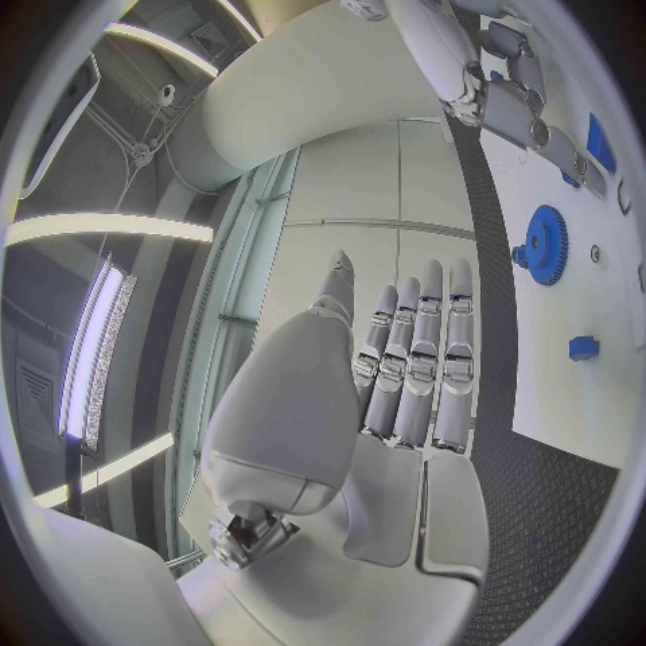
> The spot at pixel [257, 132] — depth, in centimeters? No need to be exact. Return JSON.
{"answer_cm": 104}
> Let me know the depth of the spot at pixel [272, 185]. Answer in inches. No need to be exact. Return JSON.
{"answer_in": 75}
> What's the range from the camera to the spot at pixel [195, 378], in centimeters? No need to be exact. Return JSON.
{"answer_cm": 159}
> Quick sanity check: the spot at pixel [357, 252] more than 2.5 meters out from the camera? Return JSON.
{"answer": false}
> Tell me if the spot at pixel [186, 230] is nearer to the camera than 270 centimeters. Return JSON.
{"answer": true}
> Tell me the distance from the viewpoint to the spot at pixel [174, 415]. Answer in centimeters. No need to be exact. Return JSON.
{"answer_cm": 135}
